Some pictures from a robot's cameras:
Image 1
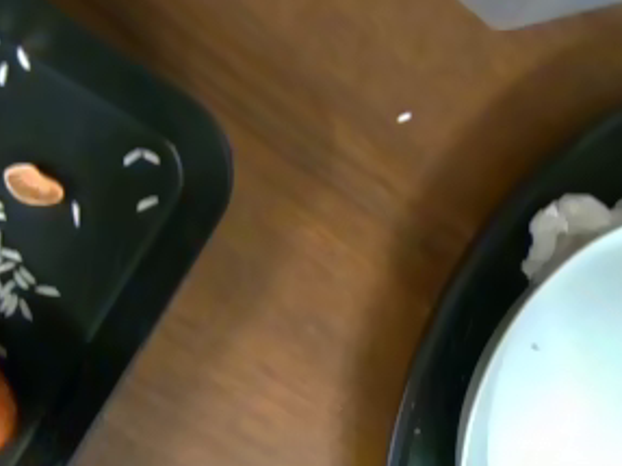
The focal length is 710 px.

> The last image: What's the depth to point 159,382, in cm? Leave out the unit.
24.6
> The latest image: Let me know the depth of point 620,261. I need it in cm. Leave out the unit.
27.4
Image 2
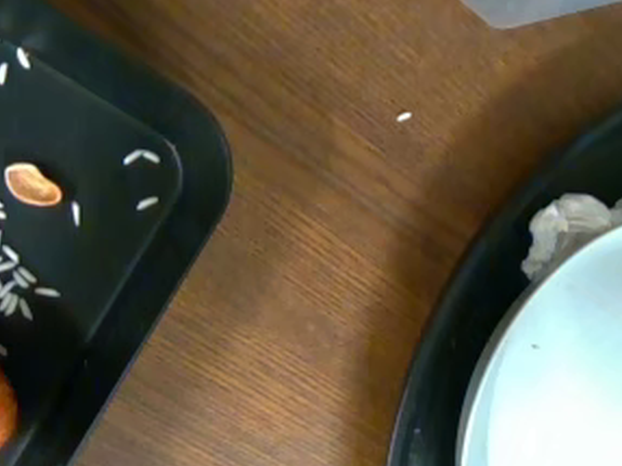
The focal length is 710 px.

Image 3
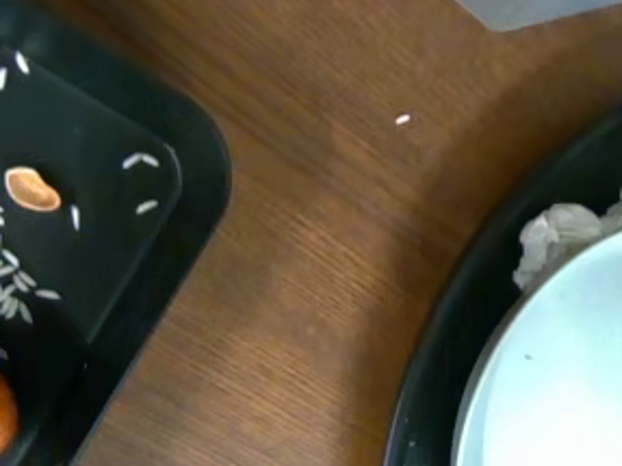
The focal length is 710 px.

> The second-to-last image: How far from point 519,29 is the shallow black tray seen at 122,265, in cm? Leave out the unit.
17.3
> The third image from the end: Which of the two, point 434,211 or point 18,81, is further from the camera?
point 434,211
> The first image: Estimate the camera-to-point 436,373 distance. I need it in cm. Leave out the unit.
26.1
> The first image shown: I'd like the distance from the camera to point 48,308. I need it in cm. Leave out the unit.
23.2
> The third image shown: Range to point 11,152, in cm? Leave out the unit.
22.7
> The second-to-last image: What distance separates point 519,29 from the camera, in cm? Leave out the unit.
27.2
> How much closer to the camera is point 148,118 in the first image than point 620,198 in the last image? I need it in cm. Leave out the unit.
4.8
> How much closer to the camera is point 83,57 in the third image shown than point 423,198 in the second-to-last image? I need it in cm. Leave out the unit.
4.9
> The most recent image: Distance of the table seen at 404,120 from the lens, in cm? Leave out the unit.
26.2
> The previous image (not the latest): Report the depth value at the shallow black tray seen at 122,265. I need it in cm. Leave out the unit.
23.7
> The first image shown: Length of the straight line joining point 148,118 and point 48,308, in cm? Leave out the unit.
6.7
